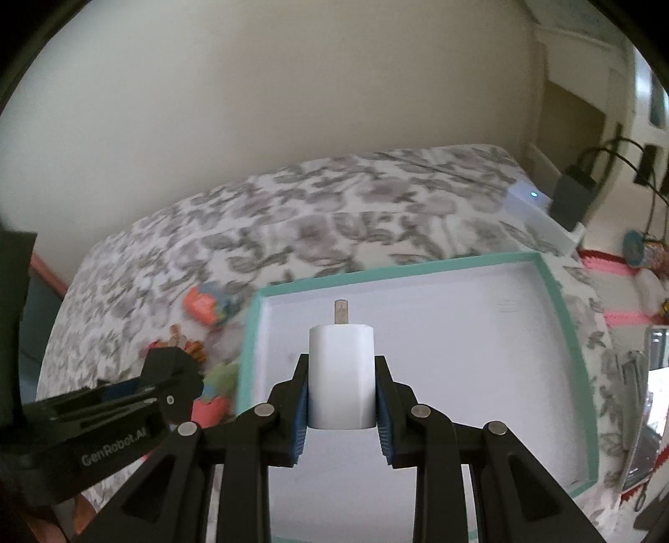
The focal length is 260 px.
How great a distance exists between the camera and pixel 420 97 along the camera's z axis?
0.339m

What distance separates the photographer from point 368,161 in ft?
1.258

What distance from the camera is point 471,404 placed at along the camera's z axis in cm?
17.3

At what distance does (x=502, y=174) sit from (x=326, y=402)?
41.2cm

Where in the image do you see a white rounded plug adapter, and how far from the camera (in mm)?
(340,376), 90 mm

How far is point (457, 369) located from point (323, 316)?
132 millimetres

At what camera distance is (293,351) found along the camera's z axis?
233 millimetres

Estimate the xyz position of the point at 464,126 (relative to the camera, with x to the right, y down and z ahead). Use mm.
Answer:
(237, -318, 368)

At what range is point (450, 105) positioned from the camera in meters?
0.340

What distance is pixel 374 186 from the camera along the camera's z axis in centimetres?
34.2

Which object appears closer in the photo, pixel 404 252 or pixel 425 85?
pixel 404 252

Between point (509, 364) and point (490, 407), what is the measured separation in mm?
42

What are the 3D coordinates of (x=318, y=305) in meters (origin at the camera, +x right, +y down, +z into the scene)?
(-0.020, 0.011, 0.252)

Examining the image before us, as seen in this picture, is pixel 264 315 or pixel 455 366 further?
pixel 264 315

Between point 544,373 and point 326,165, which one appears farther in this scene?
point 326,165

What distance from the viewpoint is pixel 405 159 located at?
1.196ft

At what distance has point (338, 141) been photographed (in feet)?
1.383

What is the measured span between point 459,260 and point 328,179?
0.252 m
